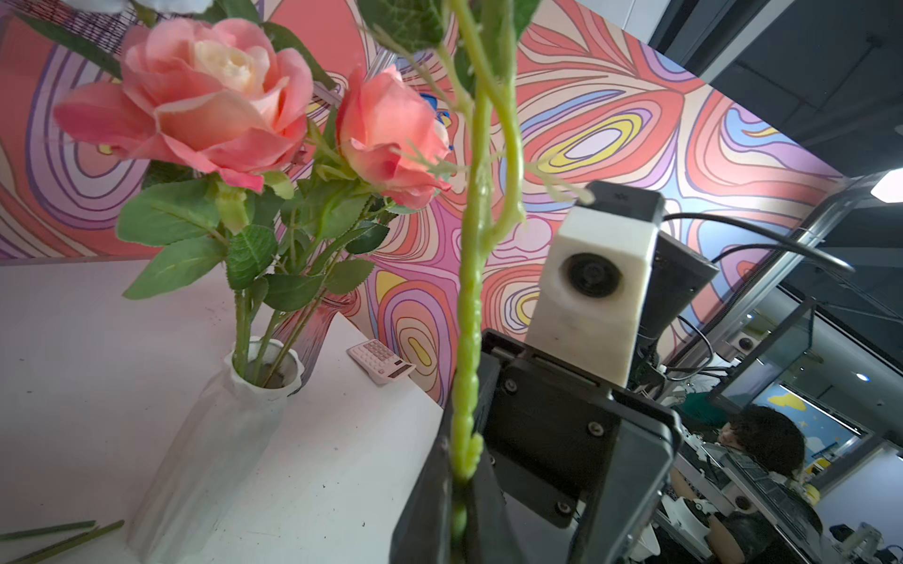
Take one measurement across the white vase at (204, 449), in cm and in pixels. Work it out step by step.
Physical span ≈ 7.5 cm
Edge pixels: (177, 434), (248, 474)
Apparent span = √((248 − 177)² + (474 − 434)²) = 81 px
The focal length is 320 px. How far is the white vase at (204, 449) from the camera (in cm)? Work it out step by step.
Depth = focal length × physical span / apparent span = 320 × 7.5 / 81 = 29.6 cm
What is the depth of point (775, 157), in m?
0.661
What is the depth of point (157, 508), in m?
0.306
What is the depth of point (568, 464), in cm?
15.0
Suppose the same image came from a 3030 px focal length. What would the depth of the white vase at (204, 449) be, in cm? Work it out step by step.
Depth = focal length × physical span / apparent span = 3030 × 7.5 / 81 = 280.6 cm
